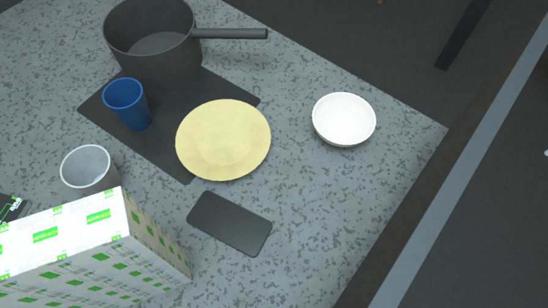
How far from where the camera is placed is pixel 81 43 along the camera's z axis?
88.2 cm

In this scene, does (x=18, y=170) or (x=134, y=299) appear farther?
(x=18, y=170)

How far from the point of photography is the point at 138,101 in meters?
0.676

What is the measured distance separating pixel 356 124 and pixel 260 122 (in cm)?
21.1

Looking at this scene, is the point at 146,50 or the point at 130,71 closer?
the point at 130,71

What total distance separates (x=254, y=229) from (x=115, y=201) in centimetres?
32.9

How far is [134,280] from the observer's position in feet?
1.567

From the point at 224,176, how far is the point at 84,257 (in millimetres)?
356

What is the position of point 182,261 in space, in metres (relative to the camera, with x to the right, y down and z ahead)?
(-0.153, 0.179, 0.577)

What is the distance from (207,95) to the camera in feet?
2.639

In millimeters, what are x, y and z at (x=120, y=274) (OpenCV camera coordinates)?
(-193, 151, 432)

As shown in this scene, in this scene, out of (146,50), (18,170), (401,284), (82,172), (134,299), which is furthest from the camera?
(146,50)

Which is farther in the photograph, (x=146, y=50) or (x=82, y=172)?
(x=146, y=50)

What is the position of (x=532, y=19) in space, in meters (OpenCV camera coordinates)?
(1.494, -0.776, 1.994)

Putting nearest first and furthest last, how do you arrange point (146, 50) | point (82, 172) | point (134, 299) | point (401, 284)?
point (401, 284) → point (134, 299) → point (82, 172) → point (146, 50)

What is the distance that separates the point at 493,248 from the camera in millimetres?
1368

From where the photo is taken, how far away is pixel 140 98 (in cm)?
67.6

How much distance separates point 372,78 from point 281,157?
4.027 ft

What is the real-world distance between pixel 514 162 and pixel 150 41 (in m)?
1.584

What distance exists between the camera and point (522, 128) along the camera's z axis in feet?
5.373

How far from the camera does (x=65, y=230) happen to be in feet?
1.120

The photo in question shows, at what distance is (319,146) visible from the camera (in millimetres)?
740

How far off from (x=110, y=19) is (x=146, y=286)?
0.590m
